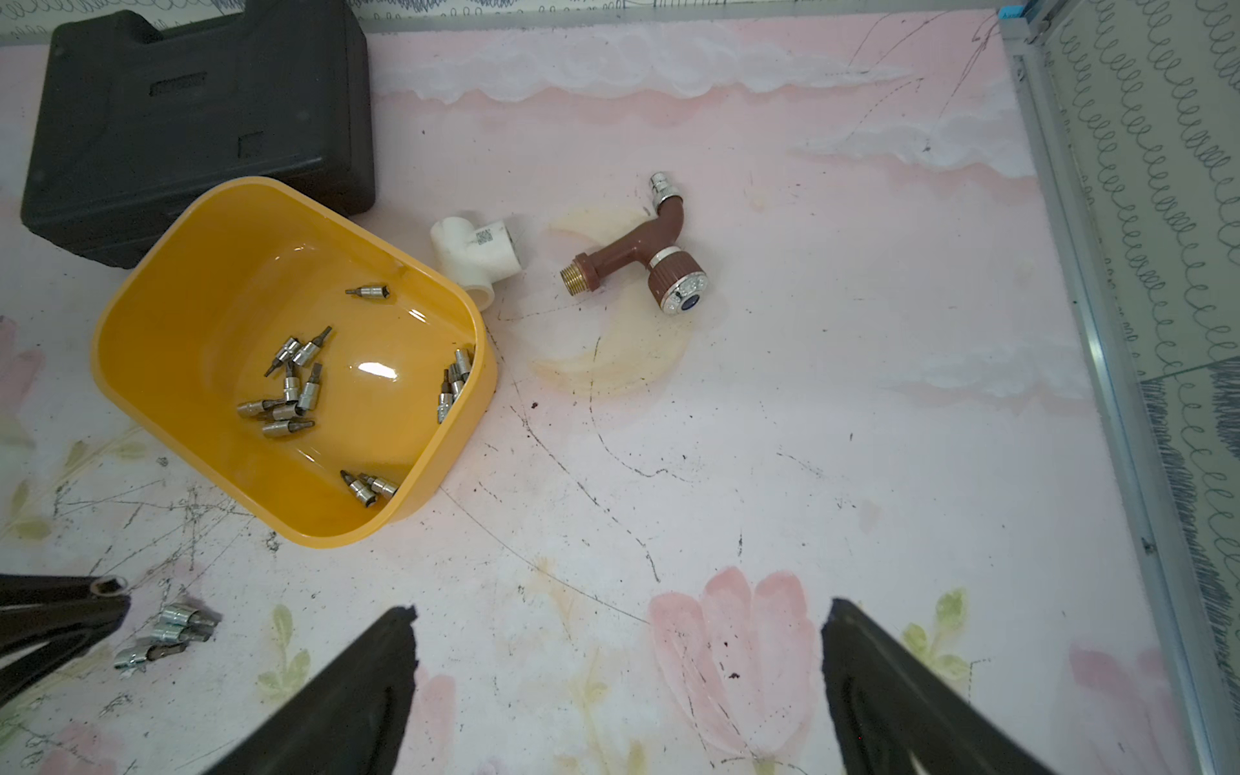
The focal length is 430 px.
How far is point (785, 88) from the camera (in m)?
0.376
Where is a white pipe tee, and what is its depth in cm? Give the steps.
Location: (477, 254)
Edge pixels: (441, 219), (506, 278)
Span in the image = sqrt((506 - 441)^2 + (278 - 219)^2) = 88 px
Real span ≈ 6.2 cm
Depth = focal length * real span / span in the image = 430 * 6.2 / 88 = 30.3 cm
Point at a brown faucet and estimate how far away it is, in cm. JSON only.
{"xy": [640, 252], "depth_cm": 32.0}
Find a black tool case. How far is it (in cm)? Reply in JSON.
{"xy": [195, 114], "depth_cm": 32.0}
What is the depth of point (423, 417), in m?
0.317
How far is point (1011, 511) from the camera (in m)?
0.283
